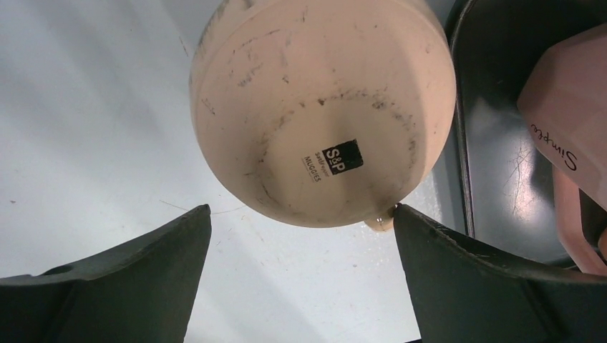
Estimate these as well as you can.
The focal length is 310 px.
how far r the fingers from the mug at (323,74)
Answer in millimetres.
Approx. 77 mm.
